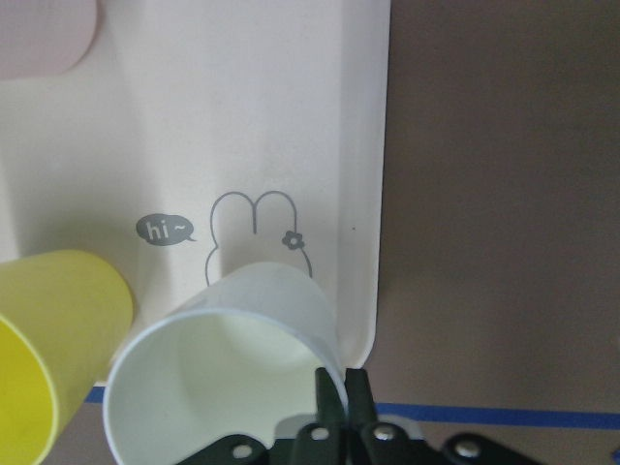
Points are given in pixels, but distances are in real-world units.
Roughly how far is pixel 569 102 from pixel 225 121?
153 mm

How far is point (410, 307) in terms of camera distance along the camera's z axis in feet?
0.743

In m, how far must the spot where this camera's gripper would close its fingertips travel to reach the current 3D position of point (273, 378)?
0.059

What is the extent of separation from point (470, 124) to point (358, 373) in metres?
0.121

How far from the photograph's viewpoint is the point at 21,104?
207 mm

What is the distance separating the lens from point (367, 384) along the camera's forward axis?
0.143 m

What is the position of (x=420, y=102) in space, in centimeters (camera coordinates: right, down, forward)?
(4.8, -5.9, 20.0)

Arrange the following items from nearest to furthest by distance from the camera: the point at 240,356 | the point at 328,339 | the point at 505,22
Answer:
the point at 328,339
the point at 505,22
the point at 240,356

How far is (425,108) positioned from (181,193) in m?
0.120

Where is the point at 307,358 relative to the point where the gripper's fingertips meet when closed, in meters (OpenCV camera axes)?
(-0.015, 0.002, 0.053)

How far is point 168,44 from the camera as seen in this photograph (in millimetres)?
197

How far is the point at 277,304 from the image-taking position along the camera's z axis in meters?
0.154

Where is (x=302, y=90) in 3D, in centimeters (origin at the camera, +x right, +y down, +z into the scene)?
(-0.4, -6.4, 19.9)

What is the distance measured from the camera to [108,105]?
0.205m

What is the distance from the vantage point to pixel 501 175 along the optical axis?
0.207m

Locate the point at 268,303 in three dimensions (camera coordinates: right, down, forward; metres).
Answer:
(-0.015, 0.023, 0.151)

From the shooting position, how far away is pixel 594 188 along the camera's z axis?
0.675ft

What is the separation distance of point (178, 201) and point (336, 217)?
0.250ft

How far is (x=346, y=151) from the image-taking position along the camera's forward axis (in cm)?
20.5

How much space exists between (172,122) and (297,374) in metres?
0.130

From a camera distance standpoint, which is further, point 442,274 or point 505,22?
point 442,274

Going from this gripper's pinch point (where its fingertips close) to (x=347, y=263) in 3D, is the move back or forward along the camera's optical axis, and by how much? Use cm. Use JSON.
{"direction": "forward", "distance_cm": 5.9}

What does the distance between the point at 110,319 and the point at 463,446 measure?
6.13 inches

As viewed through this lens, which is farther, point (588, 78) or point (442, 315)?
point (442, 315)

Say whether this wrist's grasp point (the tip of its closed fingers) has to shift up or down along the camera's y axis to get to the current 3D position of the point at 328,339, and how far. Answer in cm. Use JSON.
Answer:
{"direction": "up", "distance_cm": 1.9}

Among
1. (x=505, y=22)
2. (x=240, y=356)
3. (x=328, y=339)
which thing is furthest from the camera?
(x=240, y=356)

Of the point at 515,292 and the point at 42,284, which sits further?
the point at 515,292
